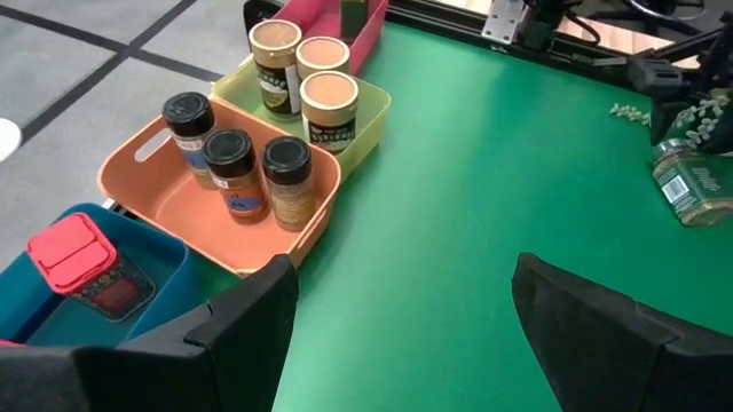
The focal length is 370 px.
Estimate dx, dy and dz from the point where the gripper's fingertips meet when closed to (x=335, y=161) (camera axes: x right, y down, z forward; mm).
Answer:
(-44, -66, 255)

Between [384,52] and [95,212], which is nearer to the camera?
[95,212]

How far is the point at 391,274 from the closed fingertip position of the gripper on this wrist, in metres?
0.288

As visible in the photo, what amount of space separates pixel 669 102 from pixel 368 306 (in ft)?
1.281

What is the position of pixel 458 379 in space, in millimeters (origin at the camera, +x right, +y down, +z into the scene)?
(82, 156, 339)

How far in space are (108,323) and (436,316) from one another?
31.3 cm

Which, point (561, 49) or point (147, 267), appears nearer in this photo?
point (147, 267)

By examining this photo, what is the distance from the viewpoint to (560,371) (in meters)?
0.083

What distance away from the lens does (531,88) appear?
57.6cm

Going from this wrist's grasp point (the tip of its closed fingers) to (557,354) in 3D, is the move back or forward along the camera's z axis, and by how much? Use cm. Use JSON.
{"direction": "back", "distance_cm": 2.5}

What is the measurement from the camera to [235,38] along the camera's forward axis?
1.967 meters

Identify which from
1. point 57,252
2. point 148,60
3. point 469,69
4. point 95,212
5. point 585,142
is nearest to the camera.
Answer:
point 57,252

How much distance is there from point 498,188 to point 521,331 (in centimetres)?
17.8

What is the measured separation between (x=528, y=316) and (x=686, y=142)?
0.515 metres

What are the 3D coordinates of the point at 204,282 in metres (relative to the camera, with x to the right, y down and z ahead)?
(-0.169, 0.074, 0.377)

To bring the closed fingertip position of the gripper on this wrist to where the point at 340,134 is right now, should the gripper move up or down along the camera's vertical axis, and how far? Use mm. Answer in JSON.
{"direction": "up", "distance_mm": 97}

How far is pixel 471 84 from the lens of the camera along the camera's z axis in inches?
22.55

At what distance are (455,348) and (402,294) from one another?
7.2 centimetres

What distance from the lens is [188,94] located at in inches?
14.31

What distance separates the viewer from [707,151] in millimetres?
448

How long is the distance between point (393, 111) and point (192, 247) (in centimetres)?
32.5

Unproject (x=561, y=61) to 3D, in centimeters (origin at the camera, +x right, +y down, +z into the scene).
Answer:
(31.1, -24.1, 59.7)

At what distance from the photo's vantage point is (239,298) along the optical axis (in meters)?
0.076

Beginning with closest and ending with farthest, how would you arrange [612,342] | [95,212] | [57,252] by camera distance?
[612,342]
[57,252]
[95,212]

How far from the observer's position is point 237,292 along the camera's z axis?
0.079 meters

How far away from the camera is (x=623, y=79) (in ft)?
1.912

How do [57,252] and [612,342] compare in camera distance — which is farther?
[57,252]
